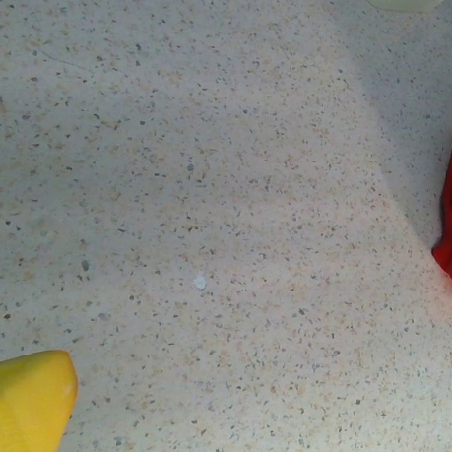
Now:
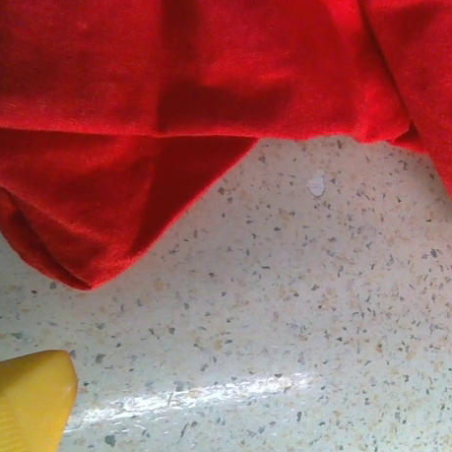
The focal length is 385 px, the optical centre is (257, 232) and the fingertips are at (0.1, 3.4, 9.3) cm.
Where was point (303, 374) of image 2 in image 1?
[215, 419]
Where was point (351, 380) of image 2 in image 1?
[254, 418]
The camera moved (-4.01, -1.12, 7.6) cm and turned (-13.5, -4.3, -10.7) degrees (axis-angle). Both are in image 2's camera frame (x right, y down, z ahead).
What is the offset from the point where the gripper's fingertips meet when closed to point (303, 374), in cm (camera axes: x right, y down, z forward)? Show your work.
Match in image 1: (215, 419)
Lens distortion: small
Corrected for the turn = (215, 419) rotated by (13.5, 4.3, 10.7) degrees = (223, 309)
Disparity in x = 223 - 303 = -80 px
Pixels from centre = 223 - 257 = -34 px
Depth = (focal length * move right - pixels from centre * move ahead) / disparity = (385 * (-4.01) - (-34) * 7.6) / (-80) = (-1543.85 - (-258.4)) / (-80) = -1285.45 / (-80) = 16.1 cm
Right of the camera = (x - centre x) * depth / focal length = (303 - 257) * 16.1 / 385 = 1.9 cm
Down from the camera = (y - centre y) * depth / focal length = (374 - 232) * 16.1 / 385 = 5.9 cm
From the fingertips = (right, down, depth) - fingertips = (1.9, 5.9, 16.1) - (0.1, 3.4, 9.3) = (1.8, 2.5, 6.8) cm
If I closed now, would that point be between the fingertips? no
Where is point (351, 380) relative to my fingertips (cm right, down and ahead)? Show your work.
Match in image 1: (254, 418)
Lens distortion: small
Corrected for the turn = (254, 418) rotated by (13.5, 4.3, 10.7) degrees = (258, 315)
Disparity in x = 258 - 351 = -93 px
Pixels from centre = 258 - 257 = 1 px
Depth = (focal length * move right - pixels from centre * move ahead) / disparity = (385 * (-4.01) - 1 * 7.6) / (-93) = (-1543.85 - 7.6) / (-93) = -1551.45 / (-93) = 16.7 cm
Right of the camera = (x - centre x) * depth / focal length = (351 - 257) * 16.7 / 385 = 4.1 cm
Down from the camera = (y - centre y) * depth / focal length = (380 - 232) * 16.7 / 385 = 6.4 cm
From the fingertips = (right, down, depth) - fingertips = (4.1, 6.4, 16.7) - (0.1, 3.4, 9.3) = (4.0, 3.0, 7.4) cm
If I closed now, would that point be between the fingertips? no
